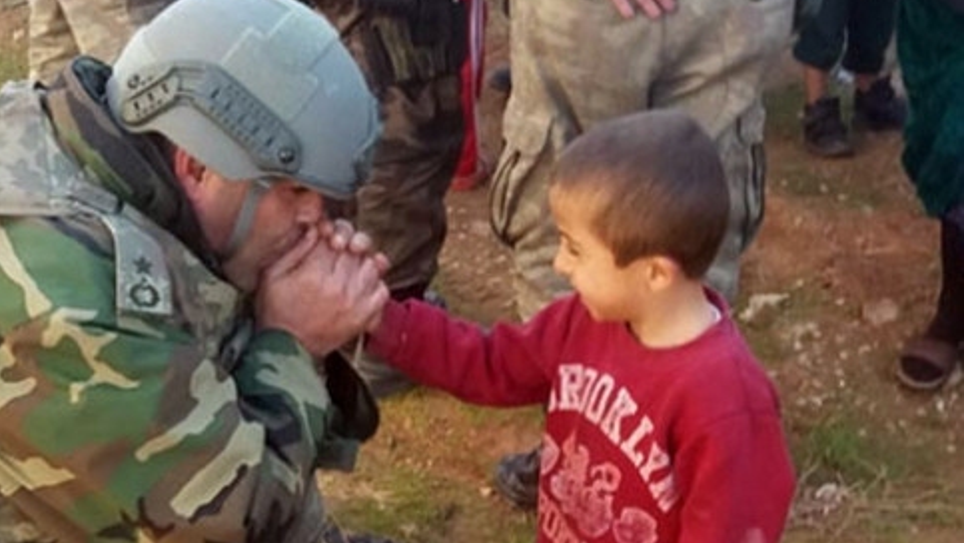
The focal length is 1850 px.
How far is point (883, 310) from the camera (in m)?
5.06
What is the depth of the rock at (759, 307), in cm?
513.3
